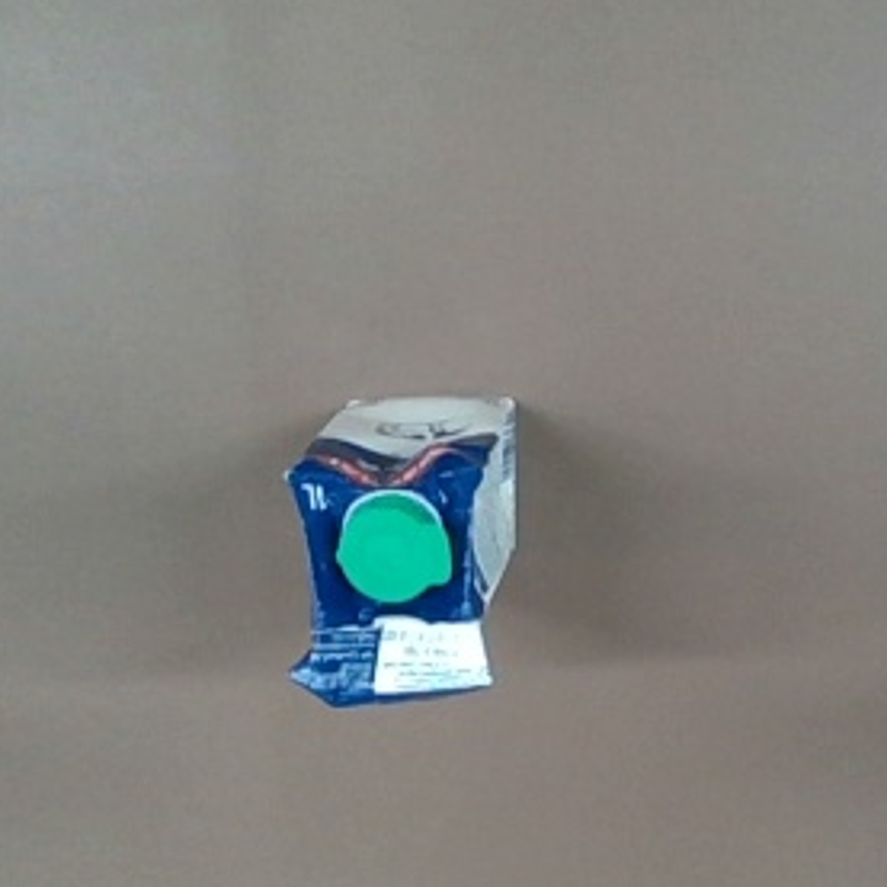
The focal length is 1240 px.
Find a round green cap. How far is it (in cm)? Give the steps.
Location: (395, 555)
Opposite edges: (368, 498), (415, 593)
Size in pixels = √((415 - 368)² + (593 - 498)²) = 106 px
Real size ≈ 3.2 cm
Depth = focal length · real size / size in pixels = 1240 · 3.2 / 106 = 37.4 cm
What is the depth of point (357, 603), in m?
0.382
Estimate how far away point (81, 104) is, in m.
0.528
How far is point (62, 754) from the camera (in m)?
0.594
